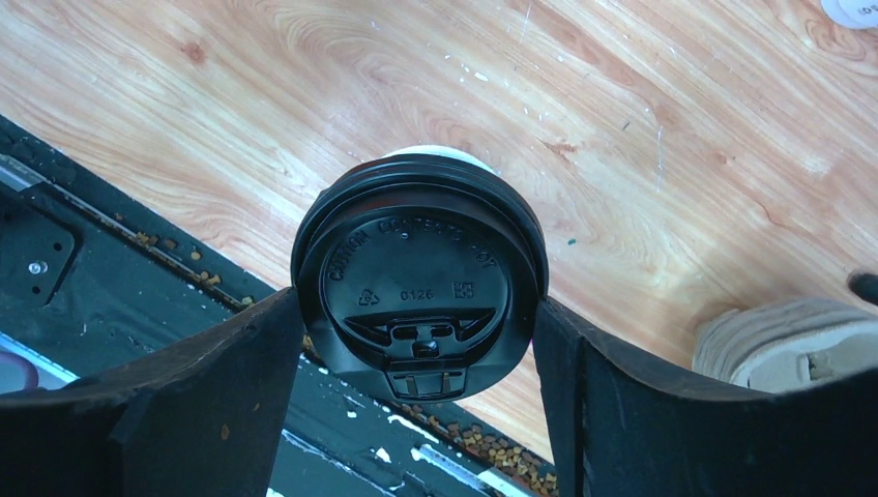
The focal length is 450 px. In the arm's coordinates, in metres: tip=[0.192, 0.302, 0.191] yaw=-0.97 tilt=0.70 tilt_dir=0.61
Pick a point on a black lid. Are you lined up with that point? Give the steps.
Black lid: pixel (421, 266)
Spot straight below the gripper: (416, 299)
Error right in the picture ≈ 0.003 m
Error up in the picture ≈ 0.015 m
Picture right, in the arm's axes = (cos(yaw), sin(yaw)) = (cos(-0.97), sin(-0.97)) = (0.565, -0.825)
Picture up, in the arm's axes = (-sin(yaw), cos(yaw)) = (0.825, 0.565)
Move = error right × picture right + error up × picture up = 0.003 × (0.565, -0.825) + 0.015 × (0.825, 0.565) = (0.014, 0.006) m
Target = tip + move = (0.192, 0.302) + (0.014, 0.006) = (0.206, 0.308) m
Distance to move = √(0.014² + 0.006²) = 0.015 m
Lined up (within 0.02 m)? 0.015 < 0.02, so yes
